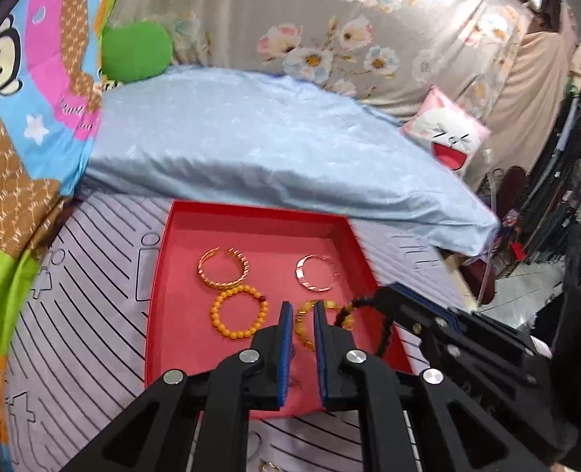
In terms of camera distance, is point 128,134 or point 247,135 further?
point 247,135

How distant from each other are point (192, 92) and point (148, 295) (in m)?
0.660

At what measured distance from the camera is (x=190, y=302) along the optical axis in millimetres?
246

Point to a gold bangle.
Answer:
(222, 269)

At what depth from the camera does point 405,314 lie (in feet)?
0.411

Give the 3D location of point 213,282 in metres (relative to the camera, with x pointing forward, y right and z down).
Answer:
(0.265, -0.086, 0.051)

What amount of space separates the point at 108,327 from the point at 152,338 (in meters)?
0.075

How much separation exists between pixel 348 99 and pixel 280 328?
48.10 inches

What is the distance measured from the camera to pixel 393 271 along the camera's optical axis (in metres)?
0.368

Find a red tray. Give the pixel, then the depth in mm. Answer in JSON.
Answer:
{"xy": [163, 304], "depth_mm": 228}

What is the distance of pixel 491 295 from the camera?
90.2 centimetres

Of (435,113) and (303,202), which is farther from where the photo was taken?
(435,113)

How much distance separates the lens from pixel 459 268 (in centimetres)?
88.1

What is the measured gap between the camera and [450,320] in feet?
0.381

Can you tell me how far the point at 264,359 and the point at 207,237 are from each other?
25.9 centimetres

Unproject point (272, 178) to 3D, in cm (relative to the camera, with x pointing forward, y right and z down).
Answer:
(43.3, -3.2, -10.2)

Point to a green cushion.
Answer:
(136, 51)

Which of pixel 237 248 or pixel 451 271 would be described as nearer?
pixel 237 248

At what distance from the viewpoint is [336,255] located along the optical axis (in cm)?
35.8

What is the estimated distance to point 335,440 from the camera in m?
0.176

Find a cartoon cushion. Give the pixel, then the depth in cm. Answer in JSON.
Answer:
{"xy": [449, 136], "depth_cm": 90.2}

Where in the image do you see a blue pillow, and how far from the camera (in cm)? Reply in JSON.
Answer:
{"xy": [262, 150], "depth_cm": 46.1}

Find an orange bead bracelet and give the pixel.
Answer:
(239, 318)
